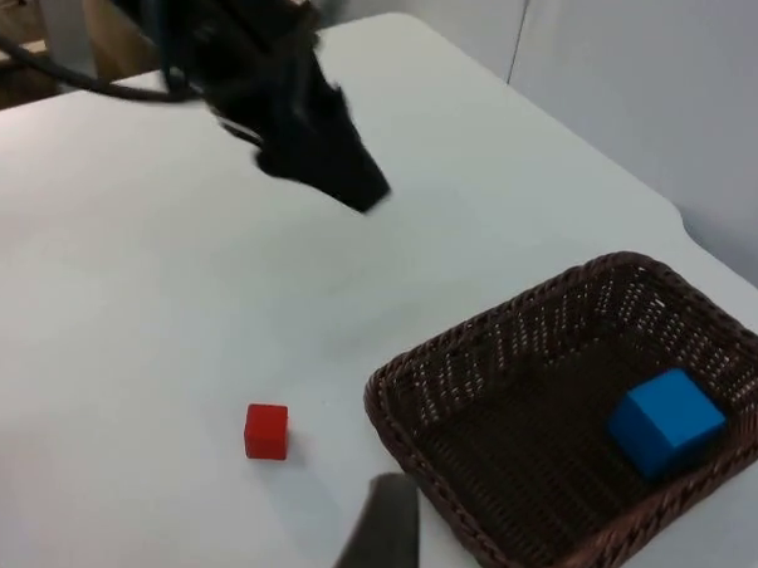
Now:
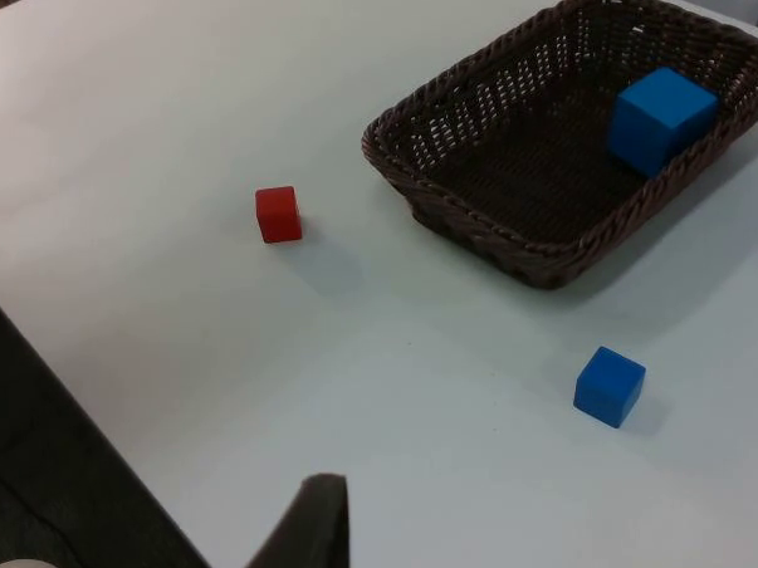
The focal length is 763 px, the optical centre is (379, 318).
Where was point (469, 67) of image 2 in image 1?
[487, 322]
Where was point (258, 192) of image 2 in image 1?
[251, 407]
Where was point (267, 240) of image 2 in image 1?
[249, 455]
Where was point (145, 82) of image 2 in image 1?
[164, 229]
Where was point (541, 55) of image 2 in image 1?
[559, 312]
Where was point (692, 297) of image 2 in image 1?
out of view
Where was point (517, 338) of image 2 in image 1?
out of view
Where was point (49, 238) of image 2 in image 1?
[28, 403]
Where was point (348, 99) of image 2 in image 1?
[363, 297]
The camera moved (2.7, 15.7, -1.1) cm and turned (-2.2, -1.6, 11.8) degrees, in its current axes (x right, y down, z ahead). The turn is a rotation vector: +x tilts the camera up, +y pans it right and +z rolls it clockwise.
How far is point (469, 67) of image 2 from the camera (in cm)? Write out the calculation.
Match in image 1: (487, 322)
Lens distortion: small
Corrected for the turn = (487, 322) rotated by (2.2, 1.6, -11.8) degrees = (504, 268)
Parallax in y = 268 - 67 = 201 px
Pixels from centre = 268 - 318 = -50 px
Depth = (focal length · move down - pixels from centre · move ahead) / parallax = (763 · 15.7 - (-50) · (-1.1)) / 201 = (11979.1 - 55) / 201 = 11924.1 / 201 = 59.3 cm
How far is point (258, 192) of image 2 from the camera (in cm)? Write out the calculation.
Match in image 1: (251, 407)
Lens distortion: small
Corrected for the turn = (251, 407) rotated by (2.2, 1.6, -11.8) degrees = (291, 399)
Parallax in y = 399 - 192 = 207 px
Pixels from centre = 399 - 318 = 81 px
Depth = (focal length · move down - pixels from centre · move ahead) / parallax = (763 · 15.7 - 81 · (-1.1)) / 207 = (11979.1 - (-89.1)) / 207 = 12068.2 / 207 = 58.3 cm
